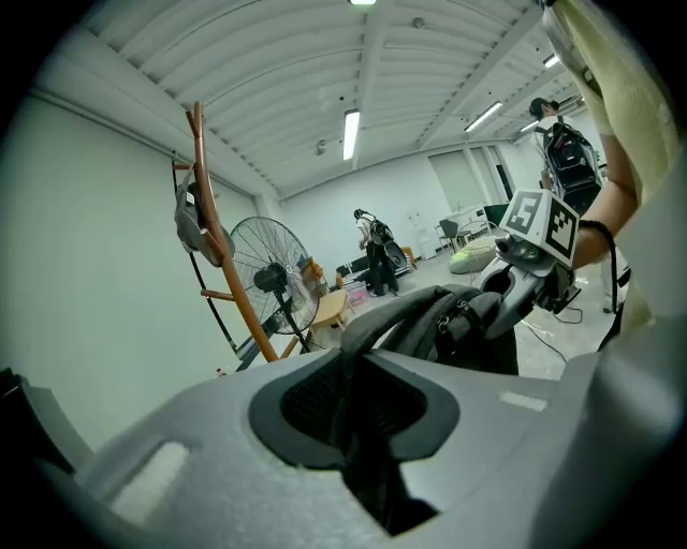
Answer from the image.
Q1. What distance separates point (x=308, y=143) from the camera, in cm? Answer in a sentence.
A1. Looking through the camera, point (x=308, y=143) is about 232.1 centimetres away.

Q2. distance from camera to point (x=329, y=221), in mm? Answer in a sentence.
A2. The camera is separated from point (x=329, y=221) by 3733 millimetres.

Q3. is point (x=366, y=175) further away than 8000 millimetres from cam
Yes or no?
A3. No.

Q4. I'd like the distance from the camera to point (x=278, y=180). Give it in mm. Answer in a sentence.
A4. Along the camera's viewing axis, point (x=278, y=180) is 3150 millimetres out.

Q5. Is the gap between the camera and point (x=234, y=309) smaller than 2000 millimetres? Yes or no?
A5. Yes.

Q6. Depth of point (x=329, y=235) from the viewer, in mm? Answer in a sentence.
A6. In camera coordinates, point (x=329, y=235) has a depth of 3765 millimetres.

